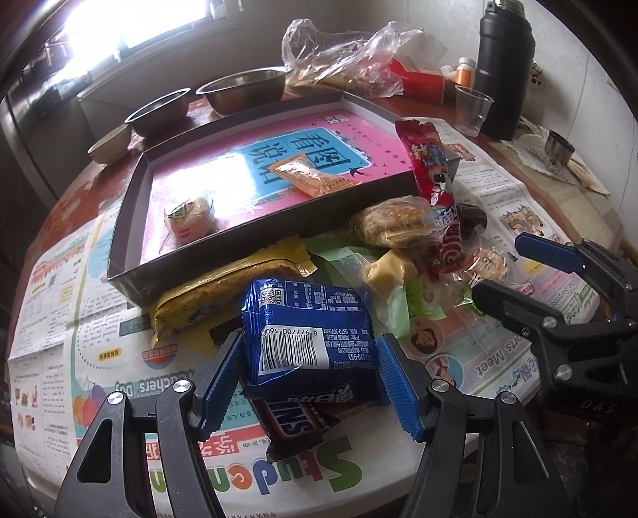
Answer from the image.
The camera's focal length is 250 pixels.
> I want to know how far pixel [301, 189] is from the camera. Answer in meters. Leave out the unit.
0.193
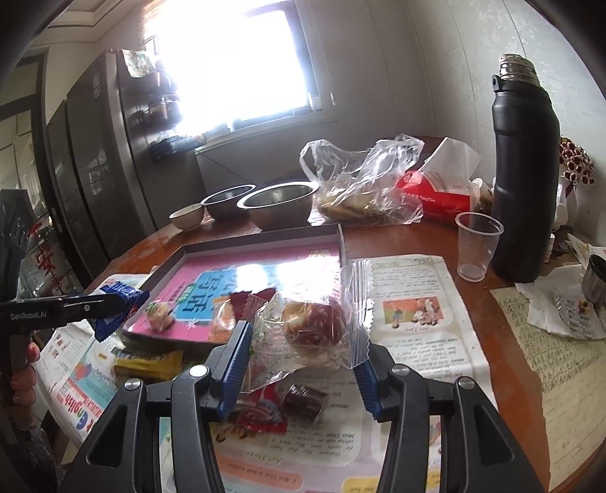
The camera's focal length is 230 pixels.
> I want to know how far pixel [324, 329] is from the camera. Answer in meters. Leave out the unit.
0.092
